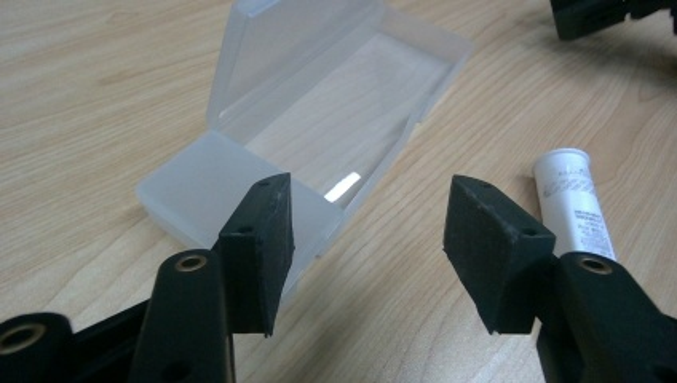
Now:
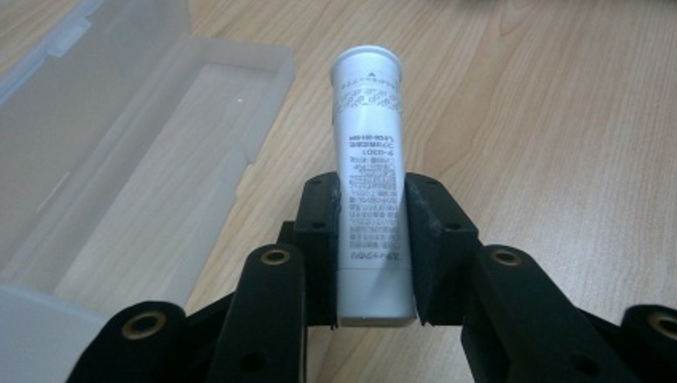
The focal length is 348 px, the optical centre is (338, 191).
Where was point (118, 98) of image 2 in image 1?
[336, 21]
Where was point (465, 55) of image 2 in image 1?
[608, 104]
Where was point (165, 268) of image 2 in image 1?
[334, 178]
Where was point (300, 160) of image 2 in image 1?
[464, 134]
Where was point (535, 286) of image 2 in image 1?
on the gripper
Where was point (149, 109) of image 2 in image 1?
[332, 46]
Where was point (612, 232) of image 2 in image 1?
out of view
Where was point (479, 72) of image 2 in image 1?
[621, 121]
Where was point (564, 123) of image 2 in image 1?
out of view
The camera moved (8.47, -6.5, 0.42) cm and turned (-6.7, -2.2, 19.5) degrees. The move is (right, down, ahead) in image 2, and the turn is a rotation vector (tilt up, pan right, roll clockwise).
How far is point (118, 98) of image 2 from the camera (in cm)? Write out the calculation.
Same point in image 1: (336, 21)
Lens distortion: small
Corrected for the turn = (336, 21) rotated by (6.7, 2.2, -19.5) degrees = (282, -22)
Shift in x = 282 - 118 = 164 px
Pixels from centre = 282 - 338 = -56 px
Depth = (focal length * move right - pixels from centre * move ahead) / shift = (348 * 8.47 - (-56) * 0.42) / 164 = (2947.56 - (-23.52)) / 164 = 2971.08 / 164 = 18.1 cm
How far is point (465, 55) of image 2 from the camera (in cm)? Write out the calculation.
Same point in image 1: (608, 104)
Lens distortion: small
Corrected for the turn = (608, 104) rotated by (6.7, 2.2, -19.5) degrees = (589, -40)
Shift in x = 589 - 465 = 124 px
Pixels from centre = 589 - 338 = 251 px
Depth = (focal length * move right - pixels from centre * move ahead) / shift = (348 * 8.47 - 251 * 0.42) / 124 = (2947.56 - 105.42) / 124 = 2842.14 / 124 = 22.9 cm
